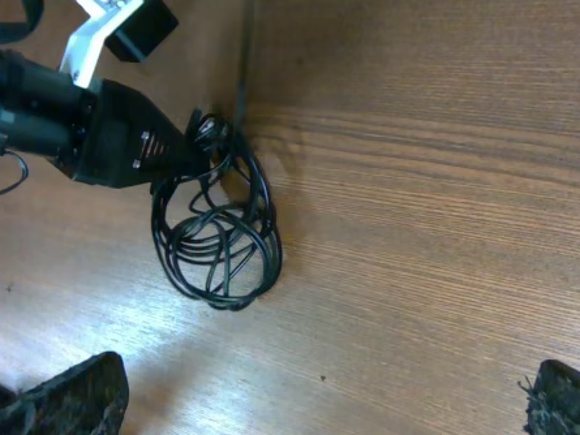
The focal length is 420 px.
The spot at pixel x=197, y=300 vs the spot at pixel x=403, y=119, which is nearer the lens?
the spot at pixel x=403, y=119
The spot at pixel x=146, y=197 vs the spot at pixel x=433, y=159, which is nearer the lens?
the spot at pixel x=433, y=159
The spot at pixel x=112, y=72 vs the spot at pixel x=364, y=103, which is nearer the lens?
the spot at pixel x=364, y=103
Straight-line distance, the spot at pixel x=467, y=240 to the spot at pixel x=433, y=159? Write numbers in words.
fifty-nine millimetres
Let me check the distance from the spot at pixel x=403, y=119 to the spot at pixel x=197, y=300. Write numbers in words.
two hundred forty millimetres
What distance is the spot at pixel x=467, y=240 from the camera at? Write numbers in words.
two hundred sixty-nine millimetres
